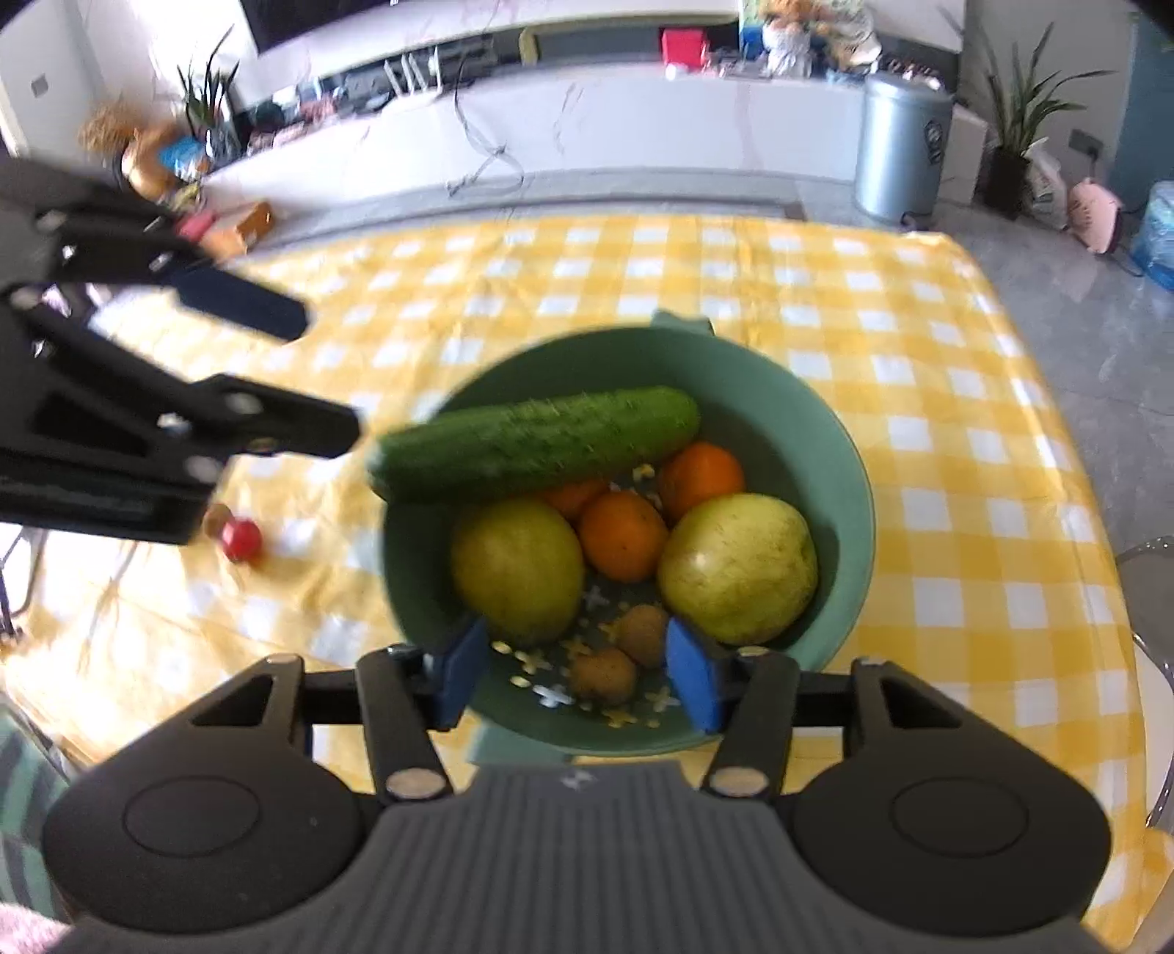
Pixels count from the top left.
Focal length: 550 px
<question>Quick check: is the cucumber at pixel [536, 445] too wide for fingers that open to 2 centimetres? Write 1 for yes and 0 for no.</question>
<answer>1</answer>
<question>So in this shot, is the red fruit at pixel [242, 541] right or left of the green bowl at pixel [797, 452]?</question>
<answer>left</answer>
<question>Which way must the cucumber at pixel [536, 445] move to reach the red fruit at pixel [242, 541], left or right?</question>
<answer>left</answer>
